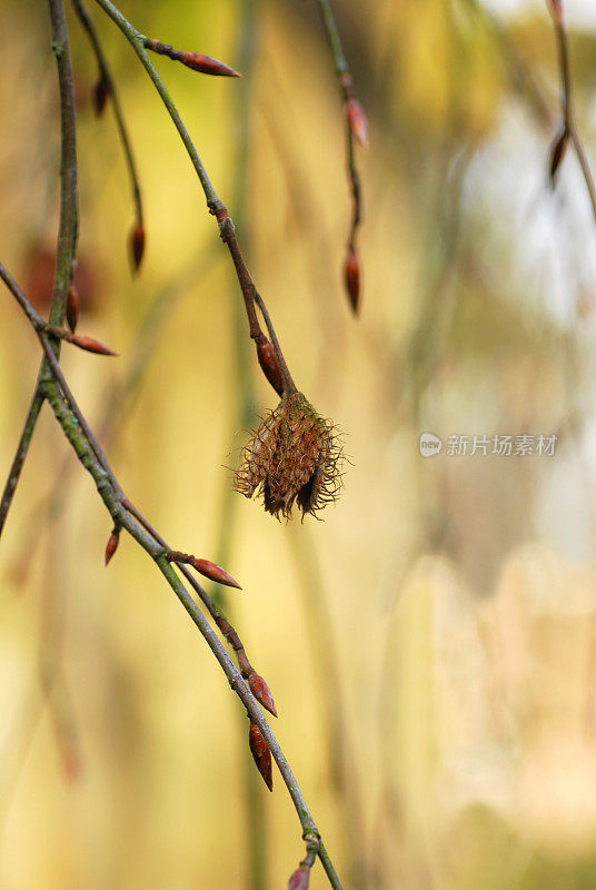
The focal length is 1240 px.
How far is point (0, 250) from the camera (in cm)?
40.0
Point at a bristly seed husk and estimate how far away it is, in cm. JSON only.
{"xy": [291, 460], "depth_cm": 27.0}
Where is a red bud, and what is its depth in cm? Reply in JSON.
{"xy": [192, 59], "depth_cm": 23.0}
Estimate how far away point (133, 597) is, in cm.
40.5
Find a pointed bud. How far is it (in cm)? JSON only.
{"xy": [260, 754], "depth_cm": 22.5}
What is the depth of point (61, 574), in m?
0.41
